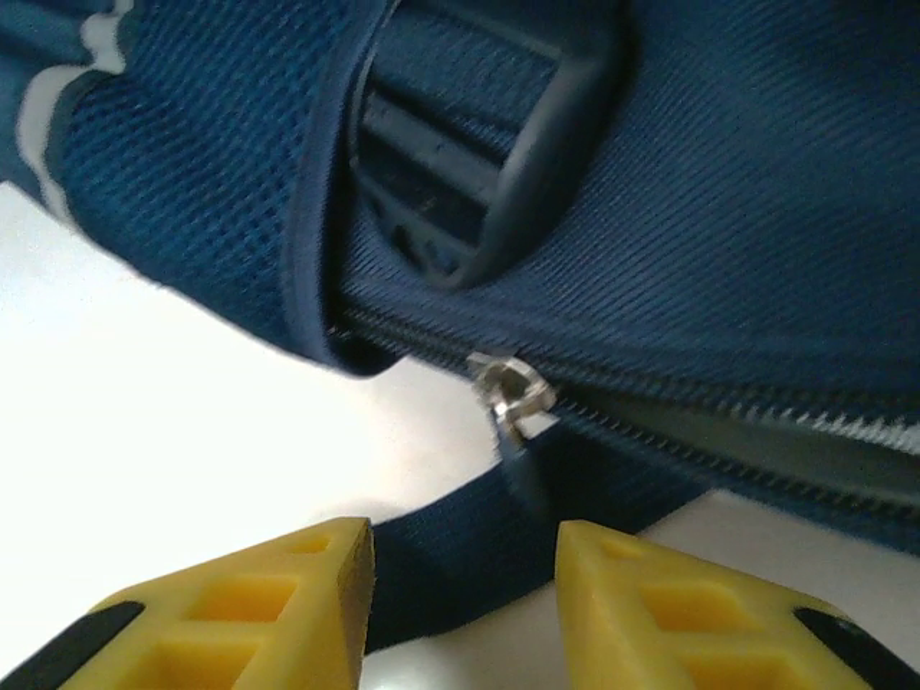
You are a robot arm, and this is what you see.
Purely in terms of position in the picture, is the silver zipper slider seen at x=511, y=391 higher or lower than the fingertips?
higher
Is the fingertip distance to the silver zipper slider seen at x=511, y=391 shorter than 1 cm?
no
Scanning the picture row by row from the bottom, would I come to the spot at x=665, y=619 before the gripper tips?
yes
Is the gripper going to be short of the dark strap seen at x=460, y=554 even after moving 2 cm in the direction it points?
no
